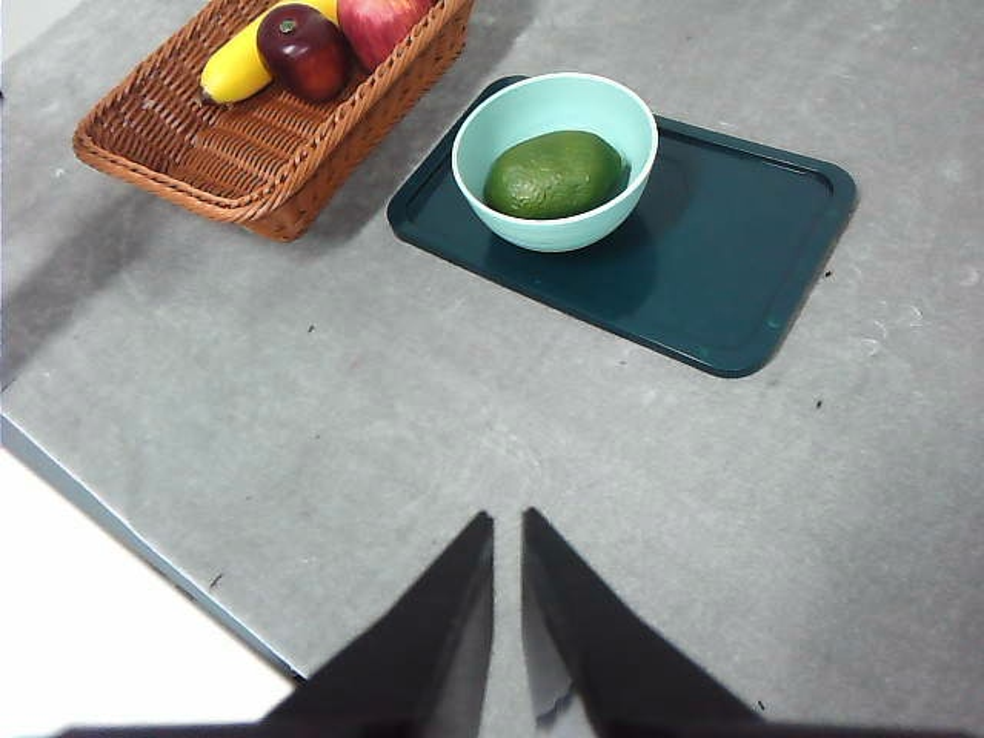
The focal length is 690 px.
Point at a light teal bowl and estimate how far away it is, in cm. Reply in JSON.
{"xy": [631, 125], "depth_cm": 41.0}
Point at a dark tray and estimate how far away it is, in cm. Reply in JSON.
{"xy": [738, 231], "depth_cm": 42.0}
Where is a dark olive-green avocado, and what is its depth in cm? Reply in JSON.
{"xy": [554, 172], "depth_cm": 39.9}
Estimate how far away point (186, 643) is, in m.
0.354
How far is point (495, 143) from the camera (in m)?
0.433
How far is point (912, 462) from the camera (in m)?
0.340
